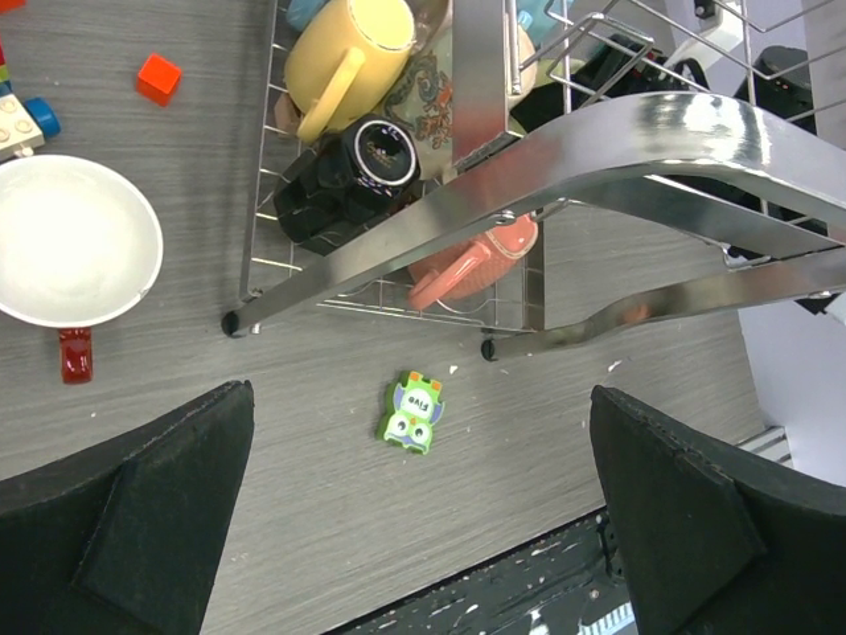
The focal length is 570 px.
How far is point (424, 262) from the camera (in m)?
0.473
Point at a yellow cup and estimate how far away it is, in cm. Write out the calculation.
Position in the image: (349, 53)
Edges: (303, 33), (385, 94)
Size in the image = sqrt((385 - 303)^2 + (94 - 33)^2) = 102 px
Physical size ≈ 7.7 cm
Distance = focal length * physical size / size in the image = 570 * 7.7 / 102 = 43.0 cm
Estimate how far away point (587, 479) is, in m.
0.648
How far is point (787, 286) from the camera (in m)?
0.287
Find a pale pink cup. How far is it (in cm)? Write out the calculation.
Position in the image: (463, 270)
Edges: (410, 292), (536, 237)
Size in the image = sqrt((536 - 410)^2 + (292 - 237)^2) = 137 px
Physical size ≈ 11.0 cm
Distance = focal length * physical size / size in the image = 570 * 11.0 / 137 = 45.8 cm
